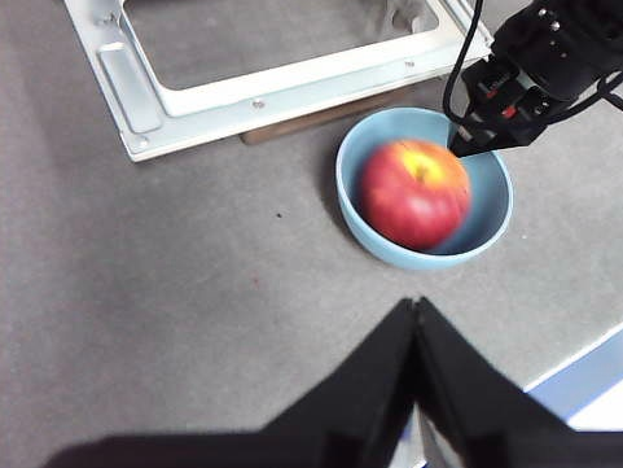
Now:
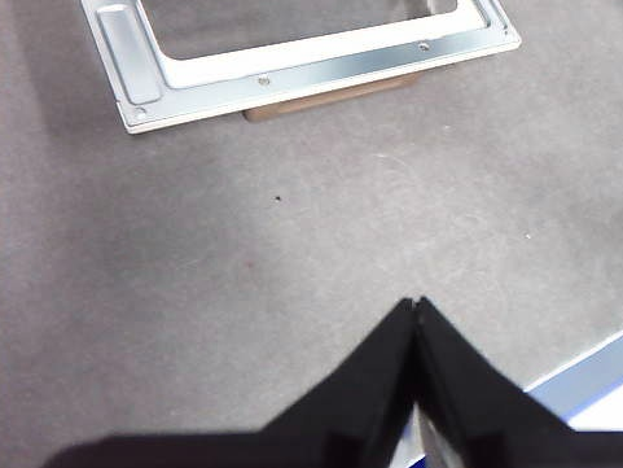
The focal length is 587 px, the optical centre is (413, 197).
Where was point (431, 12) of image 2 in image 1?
[415, 31]
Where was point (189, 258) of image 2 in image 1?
[197, 277]
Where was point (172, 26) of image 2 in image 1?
[169, 60]
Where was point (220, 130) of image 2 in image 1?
[220, 154]
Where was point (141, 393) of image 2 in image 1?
[157, 408]
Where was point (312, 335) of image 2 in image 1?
[319, 343]
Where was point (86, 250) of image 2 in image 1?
[98, 276]
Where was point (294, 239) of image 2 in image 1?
[296, 253]
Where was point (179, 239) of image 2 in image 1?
[186, 259]
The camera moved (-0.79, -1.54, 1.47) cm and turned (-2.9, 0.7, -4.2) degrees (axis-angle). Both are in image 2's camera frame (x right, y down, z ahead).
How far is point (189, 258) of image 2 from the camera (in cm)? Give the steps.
Match in image 1: (197, 277)
Lens distortion: small
Without the rotation = (197, 277) rotated by (2.9, -0.7, 4.2) degrees = (186, 231)
Parallax in y = 231 - 258 = -27 px
Pixels from centre = 231 - 197 = 34 px
Depth = (focal length * move down - pixels from centre * move ahead) / parallax = (587 * (-1.54) - 34 * 1.47) / (-27) = (-903.98 - 49.98) / (-27) = -953.96 / (-27) = 35.3 cm
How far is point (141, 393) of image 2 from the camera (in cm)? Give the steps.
Match in image 1: (157, 408)
Lens distortion: small
Without the rotation = (157, 408) rotated by (2.9, -0.7, 4.2) degrees = (139, 357)
Parallax in y = 357 - 393 = -36 px
Pixels from centre = 357 - 197 = 160 px
Depth = (focal length * move down - pixels from centre * move ahead) / parallax = (587 * (-1.54) - 160 * 1.47) / (-36) = (-903.98 - 235.2) / (-36) = -1139.18 / (-36) = 31.6 cm
